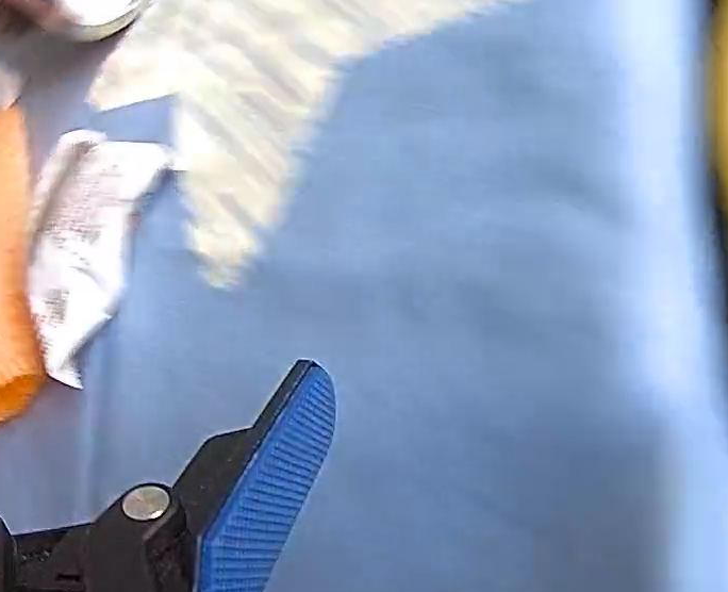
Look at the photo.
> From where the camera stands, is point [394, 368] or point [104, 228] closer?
Point [394, 368]
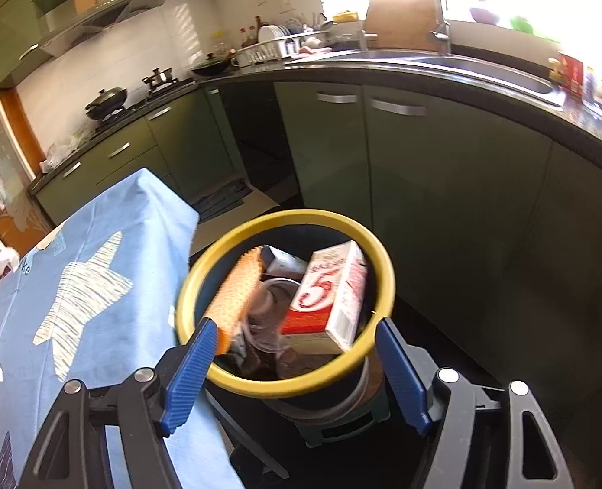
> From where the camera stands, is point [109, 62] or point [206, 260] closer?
Point [206, 260]
